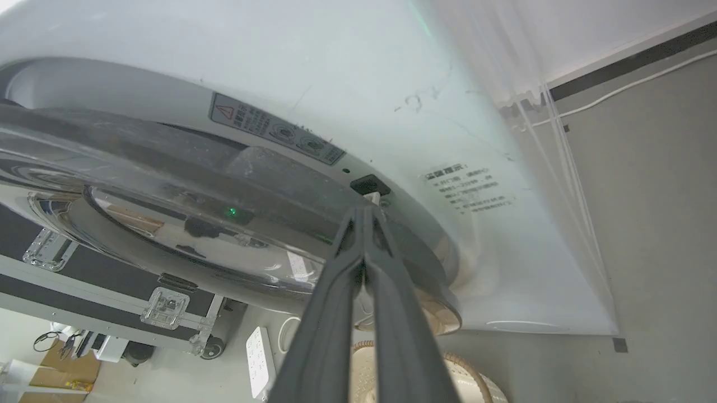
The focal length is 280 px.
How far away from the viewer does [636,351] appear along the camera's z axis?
37.8 cm

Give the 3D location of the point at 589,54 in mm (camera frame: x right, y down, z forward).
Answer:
(479, -299, 551)

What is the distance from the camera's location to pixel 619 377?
0.378m

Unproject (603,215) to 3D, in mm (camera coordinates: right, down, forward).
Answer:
(447, 33, 489)

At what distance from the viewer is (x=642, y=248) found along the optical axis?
16.86 inches

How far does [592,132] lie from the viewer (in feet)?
1.863

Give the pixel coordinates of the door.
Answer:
[224, 191]

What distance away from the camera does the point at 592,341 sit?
418mm

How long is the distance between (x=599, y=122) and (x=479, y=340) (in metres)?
0.519

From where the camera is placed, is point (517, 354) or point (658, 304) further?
point (517, 354)

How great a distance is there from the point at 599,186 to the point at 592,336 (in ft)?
0.900

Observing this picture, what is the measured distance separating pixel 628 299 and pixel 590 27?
499mm

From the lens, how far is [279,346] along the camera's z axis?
91.7 cm

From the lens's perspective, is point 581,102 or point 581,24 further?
point 581,102

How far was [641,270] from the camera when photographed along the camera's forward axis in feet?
1.365

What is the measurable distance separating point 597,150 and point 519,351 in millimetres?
426

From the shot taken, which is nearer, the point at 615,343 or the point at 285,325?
the point at 615,343

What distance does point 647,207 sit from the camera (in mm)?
448
